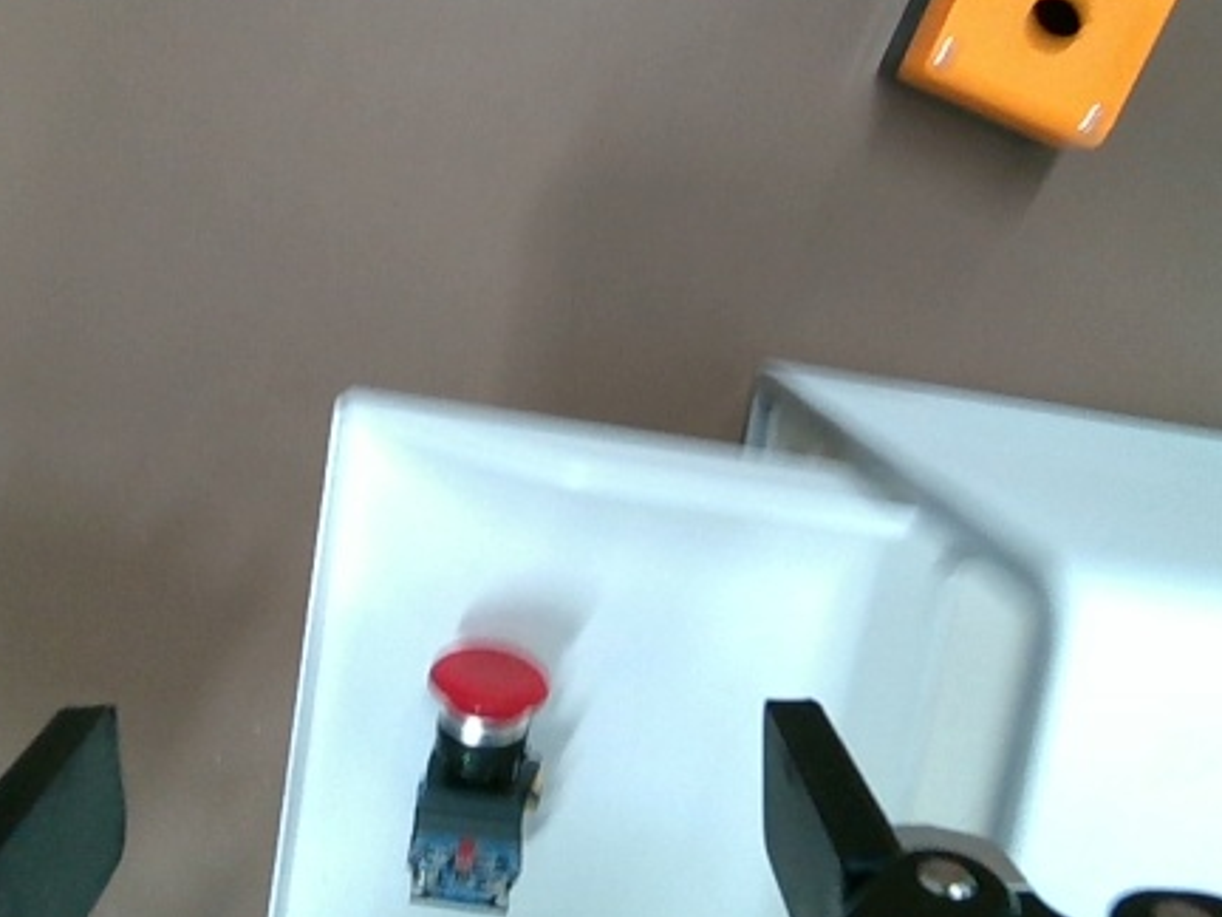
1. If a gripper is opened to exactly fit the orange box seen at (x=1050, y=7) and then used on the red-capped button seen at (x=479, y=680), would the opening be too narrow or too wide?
Too wide.
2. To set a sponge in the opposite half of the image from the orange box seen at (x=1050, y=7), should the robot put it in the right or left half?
Left.
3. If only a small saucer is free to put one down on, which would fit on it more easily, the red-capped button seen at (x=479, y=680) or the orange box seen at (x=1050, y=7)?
The red-capped button.
